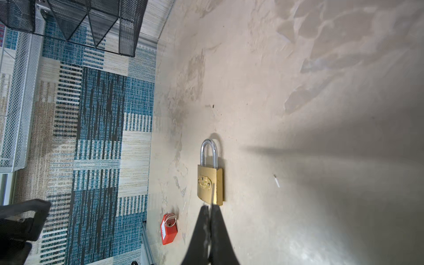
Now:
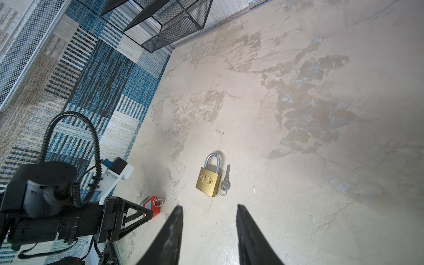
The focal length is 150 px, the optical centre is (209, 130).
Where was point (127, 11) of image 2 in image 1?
[98, 27]
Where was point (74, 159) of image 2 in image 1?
[102, 190]
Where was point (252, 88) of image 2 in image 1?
[232, 16]
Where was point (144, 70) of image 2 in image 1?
[138, 79]
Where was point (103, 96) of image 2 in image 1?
[107, 121]
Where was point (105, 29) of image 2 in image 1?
[85, 54]
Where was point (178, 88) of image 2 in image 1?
[166, 80]
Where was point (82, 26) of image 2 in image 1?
[64, 61]
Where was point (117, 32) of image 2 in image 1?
[98, 53]
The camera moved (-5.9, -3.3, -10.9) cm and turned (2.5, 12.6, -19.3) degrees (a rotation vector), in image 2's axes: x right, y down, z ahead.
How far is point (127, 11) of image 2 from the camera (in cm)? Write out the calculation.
Match in image 1: (98, 27)
Lens distortion: small, but non-square pixels can throw off triangulation
Estimated depth ≈ 60.0 cm
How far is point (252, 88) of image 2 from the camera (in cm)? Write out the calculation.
Match in image 1: (232, 16)
Lens distortion: small, but non-square pixels can throw off triangulation
Estimated depth ≈ 30.4 cm
